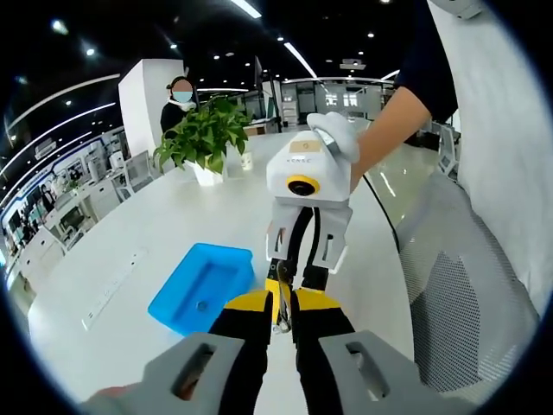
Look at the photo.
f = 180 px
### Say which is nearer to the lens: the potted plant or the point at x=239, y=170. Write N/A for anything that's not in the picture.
the potted plant

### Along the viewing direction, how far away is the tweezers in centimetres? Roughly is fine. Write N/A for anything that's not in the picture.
~16 centimeters

